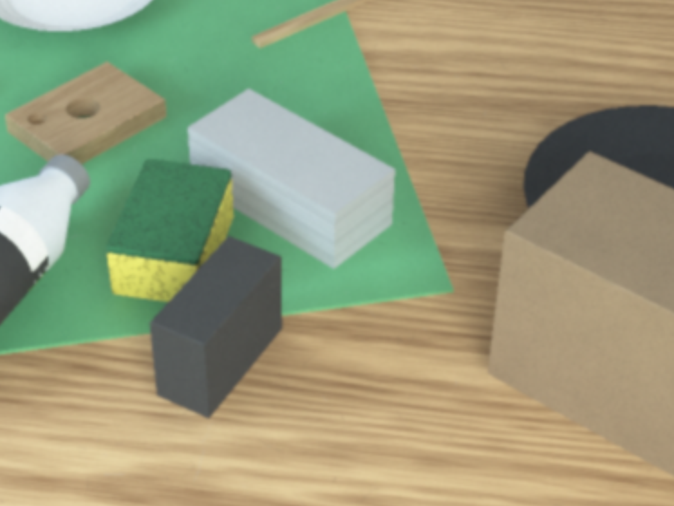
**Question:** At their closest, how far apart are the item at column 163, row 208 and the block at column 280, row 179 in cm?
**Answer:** 0.7cm

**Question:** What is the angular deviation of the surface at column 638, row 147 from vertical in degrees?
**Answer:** 70°

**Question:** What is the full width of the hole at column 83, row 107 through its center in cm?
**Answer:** 2.4cm

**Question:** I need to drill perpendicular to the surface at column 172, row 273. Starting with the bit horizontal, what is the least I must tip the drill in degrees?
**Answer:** 2°

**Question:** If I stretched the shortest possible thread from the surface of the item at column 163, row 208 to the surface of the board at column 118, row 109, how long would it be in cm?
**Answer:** 6.6cm

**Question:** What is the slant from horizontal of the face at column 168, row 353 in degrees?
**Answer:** 90°

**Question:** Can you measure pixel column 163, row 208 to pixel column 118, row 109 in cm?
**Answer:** 14.3cm

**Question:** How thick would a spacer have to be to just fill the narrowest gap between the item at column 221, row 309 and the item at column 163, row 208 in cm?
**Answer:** 1.7cm

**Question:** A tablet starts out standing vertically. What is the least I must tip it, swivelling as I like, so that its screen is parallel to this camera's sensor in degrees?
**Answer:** 43°

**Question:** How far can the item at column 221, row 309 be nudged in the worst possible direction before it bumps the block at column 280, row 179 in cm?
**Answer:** 6.2cm

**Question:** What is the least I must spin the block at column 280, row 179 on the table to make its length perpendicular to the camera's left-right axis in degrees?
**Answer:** 50°

